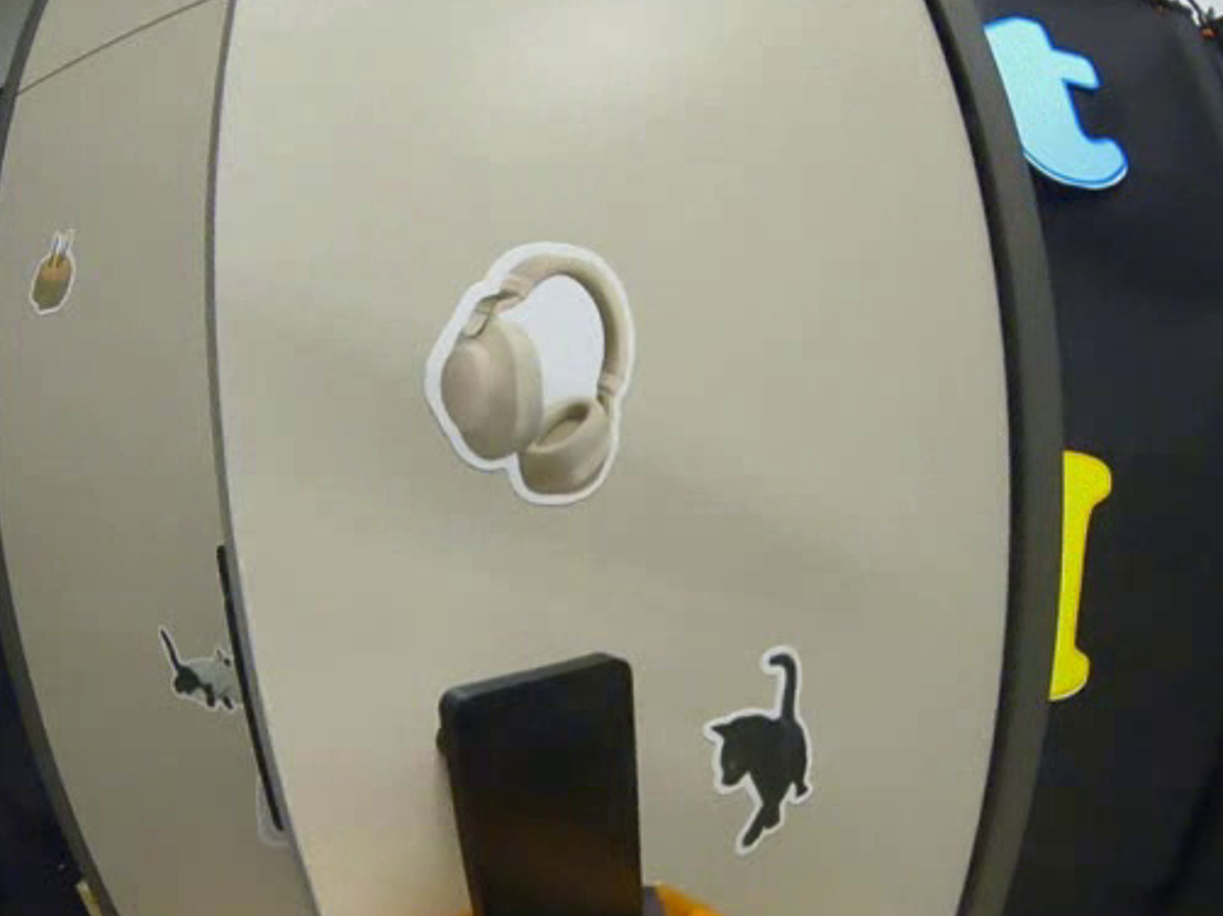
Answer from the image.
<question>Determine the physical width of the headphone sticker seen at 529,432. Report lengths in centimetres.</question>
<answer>3.5</answer>
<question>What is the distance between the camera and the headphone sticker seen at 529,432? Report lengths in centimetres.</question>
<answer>13.0</answer>
